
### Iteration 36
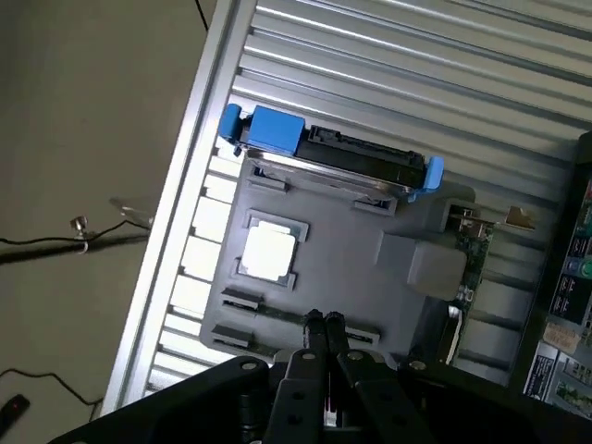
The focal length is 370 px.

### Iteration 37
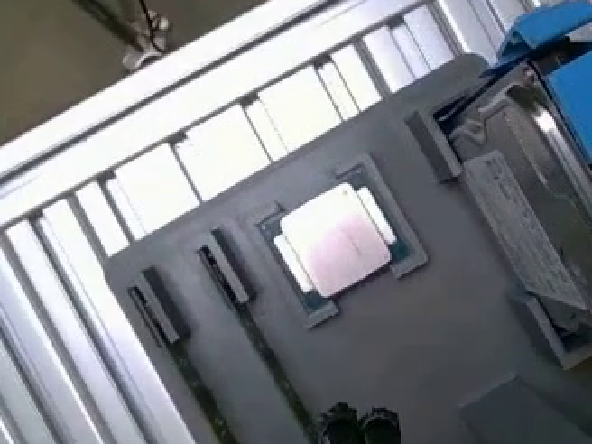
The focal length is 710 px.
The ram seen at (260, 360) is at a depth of 33.0 cm.
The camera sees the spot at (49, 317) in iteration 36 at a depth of 120.6 cm.
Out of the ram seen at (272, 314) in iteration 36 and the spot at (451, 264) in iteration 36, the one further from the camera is the ram seen at (272, 314) in iteration 36.
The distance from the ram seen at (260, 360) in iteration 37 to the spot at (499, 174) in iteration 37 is 14.5 cm.
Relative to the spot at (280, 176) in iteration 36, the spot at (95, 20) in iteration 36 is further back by 94.7 cm.
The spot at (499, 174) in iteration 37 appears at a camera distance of 24.9 cm.
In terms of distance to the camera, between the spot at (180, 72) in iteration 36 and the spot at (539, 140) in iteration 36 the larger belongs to the spot at (180, 72) in iteration 36.
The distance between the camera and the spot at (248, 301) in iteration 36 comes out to 31.8 cm.
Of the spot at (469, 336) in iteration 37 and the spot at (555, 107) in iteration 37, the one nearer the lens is the spot at (555, 107) in iteration 37.
